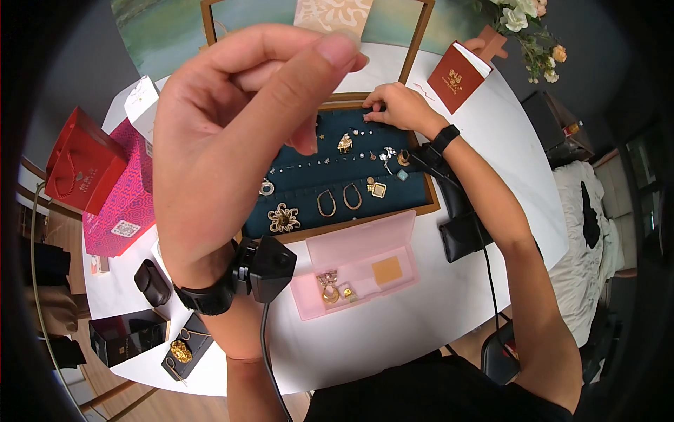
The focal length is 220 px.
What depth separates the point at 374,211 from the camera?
371 millimetres

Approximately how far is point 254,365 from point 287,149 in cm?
34.1

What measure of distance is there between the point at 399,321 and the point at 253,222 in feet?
0.998

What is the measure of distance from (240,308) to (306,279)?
154mm

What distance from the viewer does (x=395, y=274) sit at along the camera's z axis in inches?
17.09

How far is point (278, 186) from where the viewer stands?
0.342m

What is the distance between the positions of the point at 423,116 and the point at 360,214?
192mm

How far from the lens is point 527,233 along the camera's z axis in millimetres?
251

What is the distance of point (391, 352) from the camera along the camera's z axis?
331mm

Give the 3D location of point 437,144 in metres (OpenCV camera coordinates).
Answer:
(0.139, -0.112, 0.298)

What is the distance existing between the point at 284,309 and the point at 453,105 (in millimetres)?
595

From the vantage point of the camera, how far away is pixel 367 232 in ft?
1.169

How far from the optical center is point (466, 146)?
0.296 m

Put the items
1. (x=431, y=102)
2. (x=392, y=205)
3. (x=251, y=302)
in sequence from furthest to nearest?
1. (x=431, y=102)
2. (x=392, y=205)
3. (x=251, y=302)

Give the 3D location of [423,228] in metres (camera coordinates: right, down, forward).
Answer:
(0.144, 0.019, 0.390)

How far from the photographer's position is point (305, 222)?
1.130 ft

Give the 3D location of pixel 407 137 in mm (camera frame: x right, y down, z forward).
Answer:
(120, -161, 402)

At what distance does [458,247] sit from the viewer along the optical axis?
0.374 metres

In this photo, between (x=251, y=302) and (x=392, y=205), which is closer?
(x=251, y=302)

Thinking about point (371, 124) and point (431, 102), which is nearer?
point (371, 124)

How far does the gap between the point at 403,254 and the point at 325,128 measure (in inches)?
10.63

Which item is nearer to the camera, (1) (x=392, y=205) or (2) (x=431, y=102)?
(1) (x=392, y=205)

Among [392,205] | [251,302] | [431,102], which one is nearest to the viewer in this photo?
[251,302]
